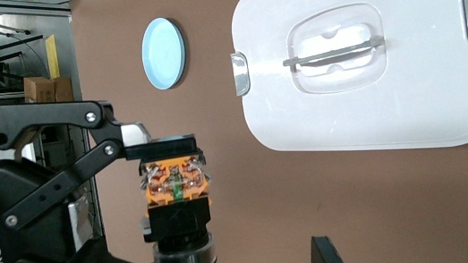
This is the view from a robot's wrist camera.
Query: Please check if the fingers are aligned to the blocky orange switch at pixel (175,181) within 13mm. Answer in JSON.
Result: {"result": false}
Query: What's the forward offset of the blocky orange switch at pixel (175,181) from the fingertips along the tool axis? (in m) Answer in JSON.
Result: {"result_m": 0.020}
